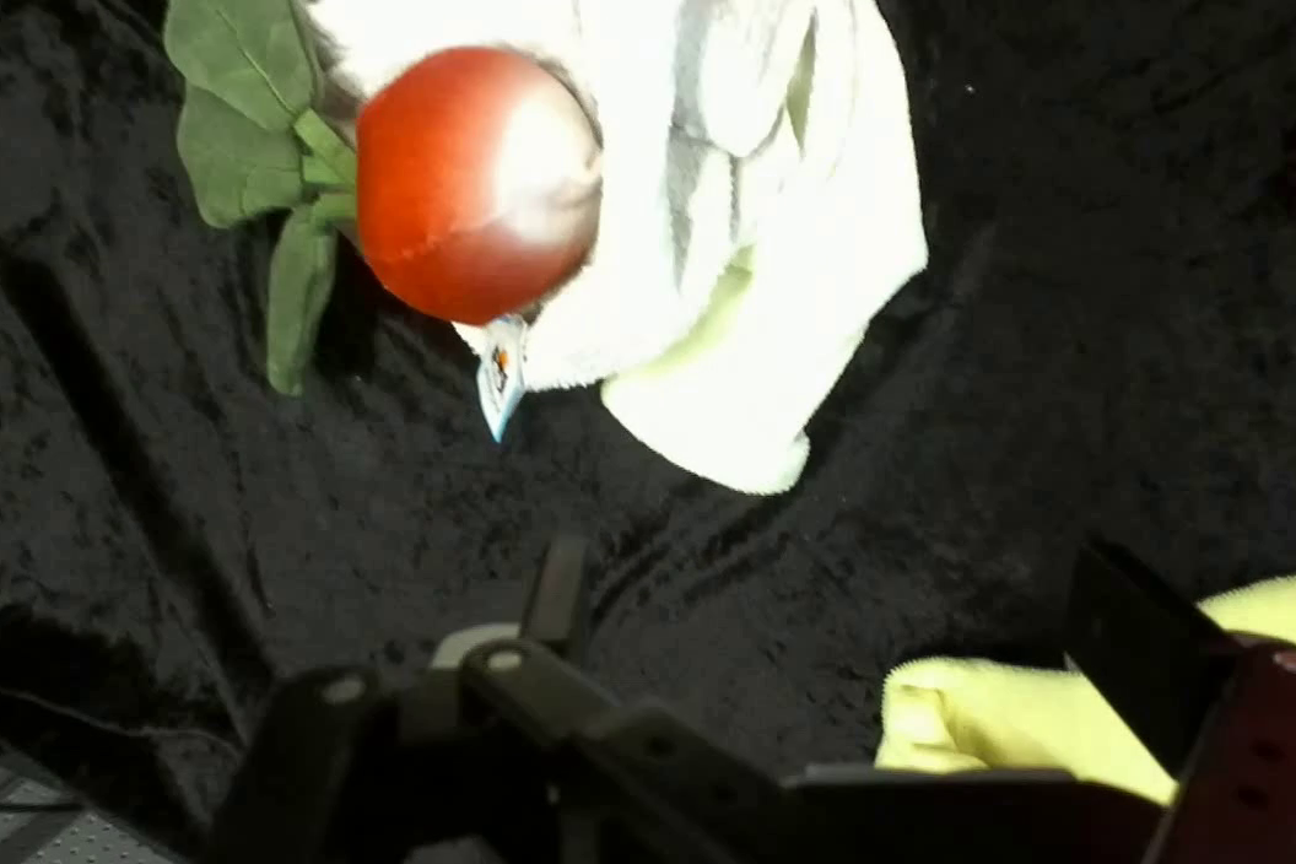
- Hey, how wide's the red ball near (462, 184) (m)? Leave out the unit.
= 0.071
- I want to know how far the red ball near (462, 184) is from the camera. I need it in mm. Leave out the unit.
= 258
